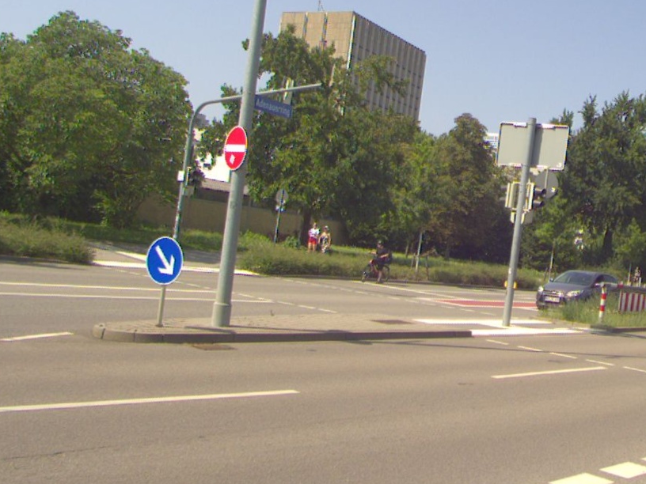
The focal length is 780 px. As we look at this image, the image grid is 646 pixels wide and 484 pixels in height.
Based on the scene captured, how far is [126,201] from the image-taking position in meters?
40.1

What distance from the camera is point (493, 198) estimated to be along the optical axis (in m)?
58.6

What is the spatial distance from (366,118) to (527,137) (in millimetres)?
29542

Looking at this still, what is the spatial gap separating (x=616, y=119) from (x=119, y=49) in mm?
52143

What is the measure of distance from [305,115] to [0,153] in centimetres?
1489

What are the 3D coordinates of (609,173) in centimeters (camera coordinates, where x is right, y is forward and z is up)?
(2749, 7170, 639)

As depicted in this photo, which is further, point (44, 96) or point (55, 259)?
point (44, 96)

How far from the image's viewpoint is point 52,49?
3108 centimetres

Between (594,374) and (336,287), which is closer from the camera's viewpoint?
(594,374)

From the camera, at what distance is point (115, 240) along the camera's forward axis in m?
32.6

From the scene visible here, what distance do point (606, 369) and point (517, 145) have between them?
7.28m

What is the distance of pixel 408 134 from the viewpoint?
43.7 m

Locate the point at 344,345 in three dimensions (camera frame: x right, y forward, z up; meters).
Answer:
(0.35, 11.49, -1.44)

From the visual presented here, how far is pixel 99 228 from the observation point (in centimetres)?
3767

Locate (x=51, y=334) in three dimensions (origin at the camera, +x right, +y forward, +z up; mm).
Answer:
(-3108, 10056, -1062)

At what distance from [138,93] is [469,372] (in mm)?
23143

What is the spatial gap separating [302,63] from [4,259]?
2419 cm

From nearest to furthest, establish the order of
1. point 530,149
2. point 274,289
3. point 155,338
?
point 155,338
point 530,149
point 274,289

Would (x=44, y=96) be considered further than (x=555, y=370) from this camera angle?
Yes

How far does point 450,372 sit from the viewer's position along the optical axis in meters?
9.75

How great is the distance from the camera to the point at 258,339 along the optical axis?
1100cm

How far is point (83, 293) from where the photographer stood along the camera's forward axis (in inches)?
629

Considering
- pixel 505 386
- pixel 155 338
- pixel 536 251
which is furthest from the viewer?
pixel 536 251
